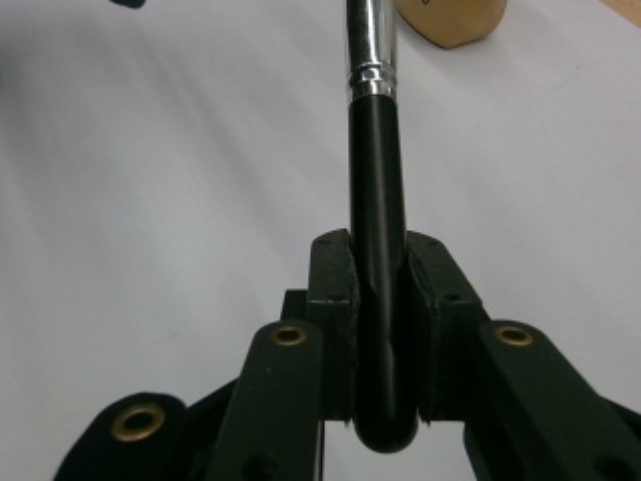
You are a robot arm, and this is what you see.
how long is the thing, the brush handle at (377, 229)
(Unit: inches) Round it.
3
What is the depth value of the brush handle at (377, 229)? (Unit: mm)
83
